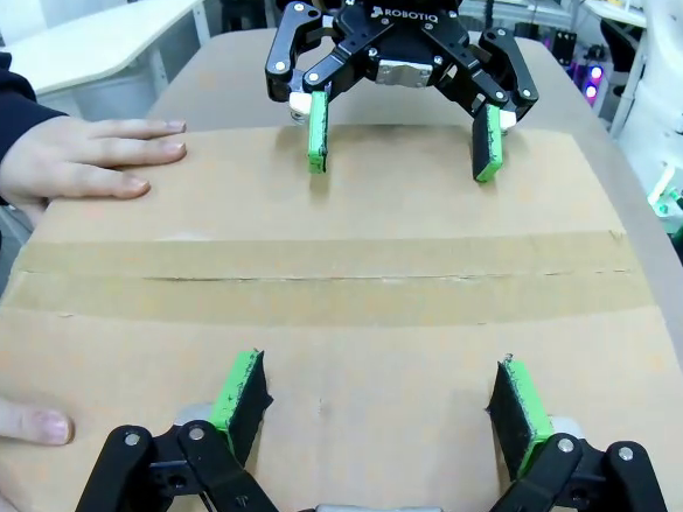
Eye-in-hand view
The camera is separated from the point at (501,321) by 16.1 cm.
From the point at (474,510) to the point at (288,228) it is 15.1 cm.
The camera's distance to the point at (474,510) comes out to 11.1 cm.
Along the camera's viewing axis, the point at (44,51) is 89.4 cm out.
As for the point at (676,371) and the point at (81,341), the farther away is the point at (81,341).
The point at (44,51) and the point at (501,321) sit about 131.9 cm from each other.
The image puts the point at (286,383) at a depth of 15.5 cm.
